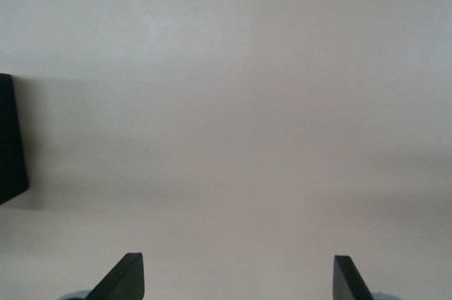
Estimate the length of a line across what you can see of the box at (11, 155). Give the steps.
Actual size ≈ 21.7 cm
Endpoints: (11, 78), (11, 198)
Apparent size = 198 - 78 = 120 px
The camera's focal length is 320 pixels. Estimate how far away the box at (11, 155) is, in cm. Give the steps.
Distance from the camera = focal length × actual size / apparent size = 320 × 21.7 / 120 = 57.9 cm
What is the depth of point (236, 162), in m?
0.563
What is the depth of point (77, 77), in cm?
56.4
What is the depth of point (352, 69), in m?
0.509
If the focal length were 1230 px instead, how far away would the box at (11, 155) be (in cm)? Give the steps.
Distance from the camera = focal length × actual size / apparent size = 1230 × 21.7 / 120 = 222.4 cm
